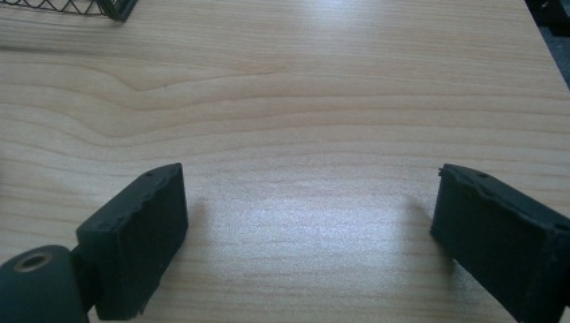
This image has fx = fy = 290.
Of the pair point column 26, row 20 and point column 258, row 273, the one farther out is point column 26, row 20.
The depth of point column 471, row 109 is 12.8 centimeters.
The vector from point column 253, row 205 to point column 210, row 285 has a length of 3.0 centimeters.
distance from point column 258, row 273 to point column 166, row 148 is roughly 6.2 centimeters
